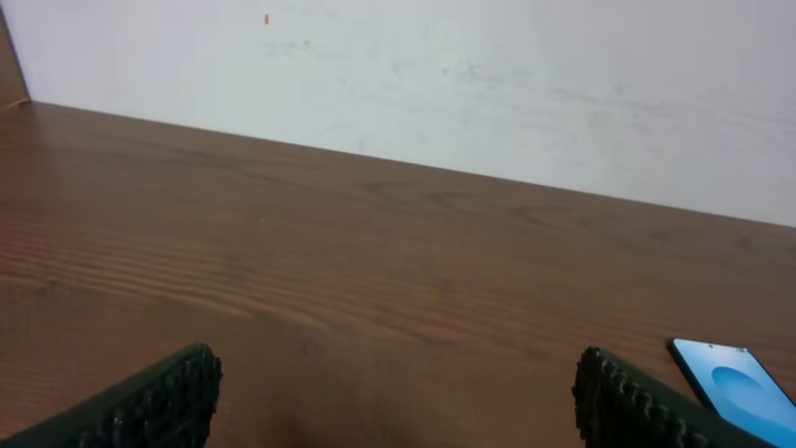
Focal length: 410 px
Measured sideways from the fingers, the position of the phone is 11 inches right.
